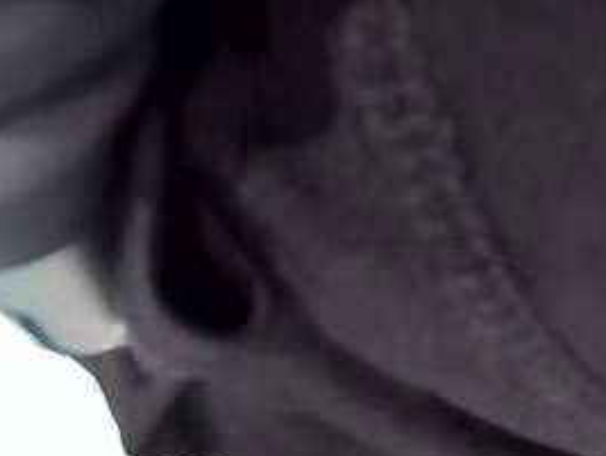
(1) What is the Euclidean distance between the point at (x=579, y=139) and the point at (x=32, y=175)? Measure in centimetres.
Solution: about 6.2 cm
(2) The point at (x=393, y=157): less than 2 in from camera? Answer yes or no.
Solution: no
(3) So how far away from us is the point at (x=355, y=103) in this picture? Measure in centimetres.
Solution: about 8.2 cm
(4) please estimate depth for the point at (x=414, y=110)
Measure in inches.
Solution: about 3.1 in
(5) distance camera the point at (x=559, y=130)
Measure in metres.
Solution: about 0.078 m
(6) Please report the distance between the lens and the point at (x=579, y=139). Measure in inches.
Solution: about 3.1 in
